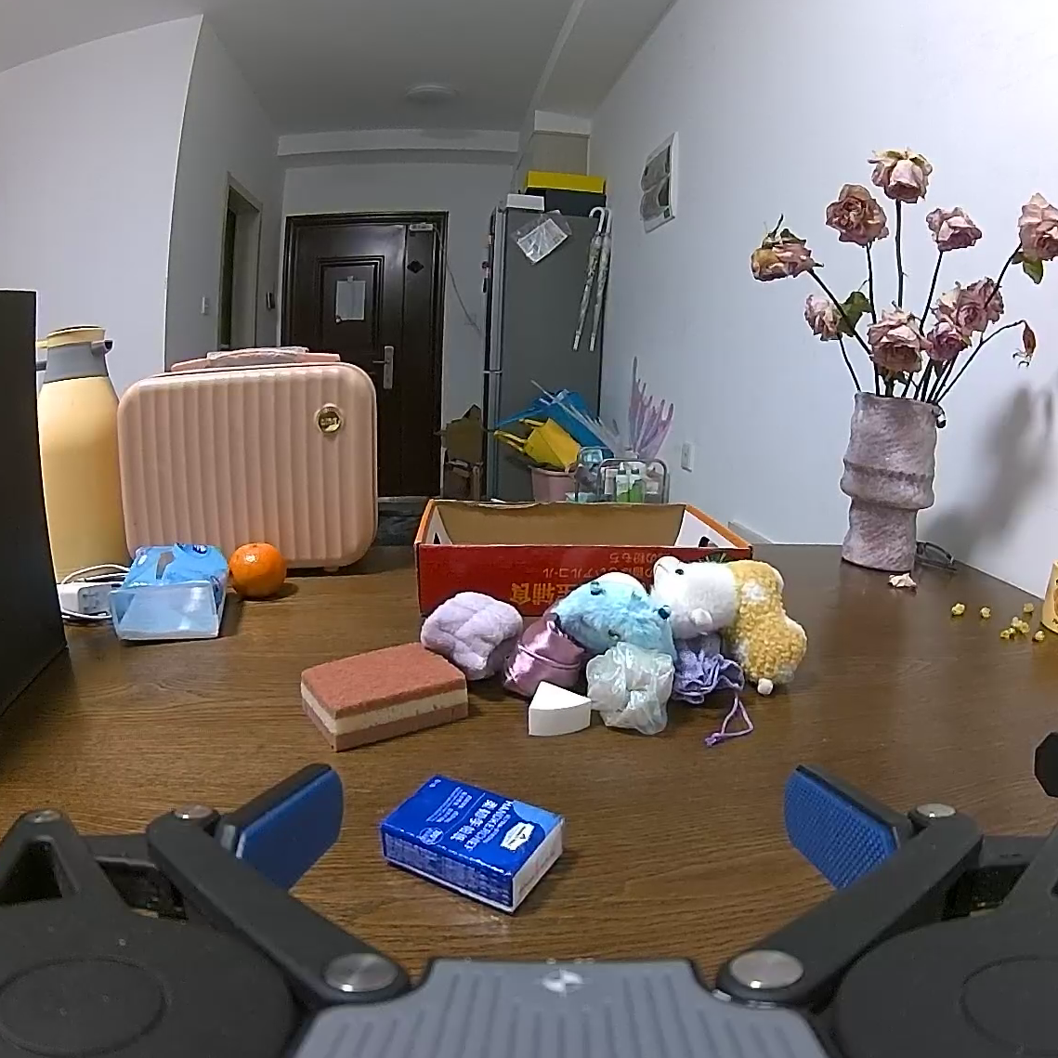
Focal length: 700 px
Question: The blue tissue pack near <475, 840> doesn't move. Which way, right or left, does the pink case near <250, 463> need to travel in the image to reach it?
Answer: Right

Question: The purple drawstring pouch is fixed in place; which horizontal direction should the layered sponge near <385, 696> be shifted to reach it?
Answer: Right

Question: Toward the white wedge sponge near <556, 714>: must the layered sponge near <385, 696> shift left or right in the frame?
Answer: Right

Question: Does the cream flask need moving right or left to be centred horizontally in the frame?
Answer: Right

